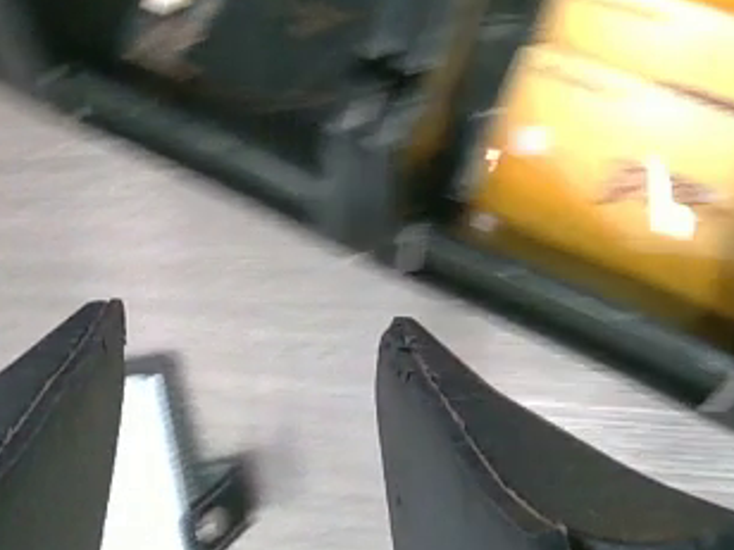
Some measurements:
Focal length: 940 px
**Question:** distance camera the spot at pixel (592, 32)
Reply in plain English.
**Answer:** Looks like 26.5 cm.

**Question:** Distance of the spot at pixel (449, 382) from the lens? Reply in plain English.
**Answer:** Roughly 11.4 cm from the viewpoint.

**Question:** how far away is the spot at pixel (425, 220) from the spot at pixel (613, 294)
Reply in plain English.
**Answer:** Around 5.4 cm.

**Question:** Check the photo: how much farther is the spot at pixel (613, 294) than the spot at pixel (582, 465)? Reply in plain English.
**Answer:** Something like 16.7 cm.

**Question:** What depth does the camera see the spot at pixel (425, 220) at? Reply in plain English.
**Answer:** About 26.5 cm.

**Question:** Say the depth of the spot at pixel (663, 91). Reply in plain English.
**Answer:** Roughly 26.4 cm from the viewpoint.

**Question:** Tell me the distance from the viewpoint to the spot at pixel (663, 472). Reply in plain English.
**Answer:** The camera is 29.7 cm from the spot at pixel (663, 472).

